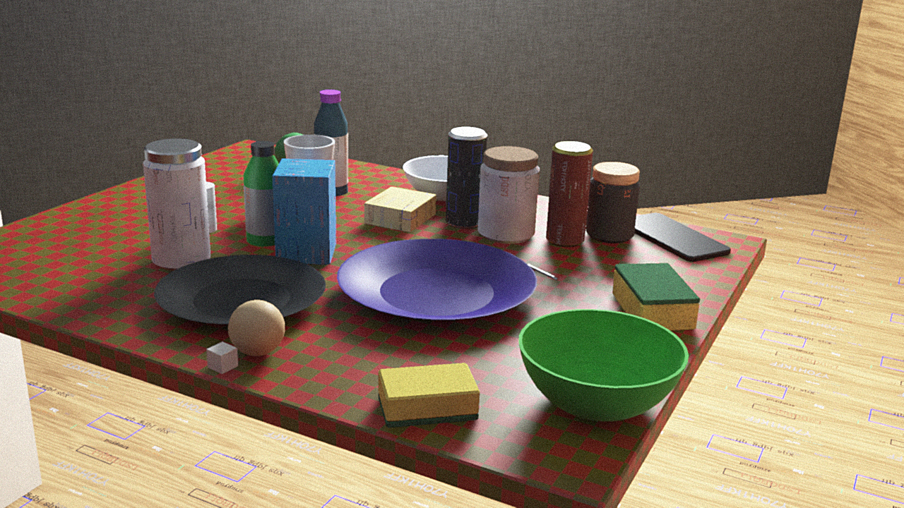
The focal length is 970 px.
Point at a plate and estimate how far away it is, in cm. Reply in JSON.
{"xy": [237, 285], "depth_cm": 114.1}
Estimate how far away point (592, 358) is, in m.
0.974
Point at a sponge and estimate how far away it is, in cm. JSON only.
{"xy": [656, 295], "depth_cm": 106.9}
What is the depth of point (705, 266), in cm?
125.4
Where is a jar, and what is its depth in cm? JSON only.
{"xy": [508, 195], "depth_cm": 127.2}
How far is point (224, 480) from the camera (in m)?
2.339
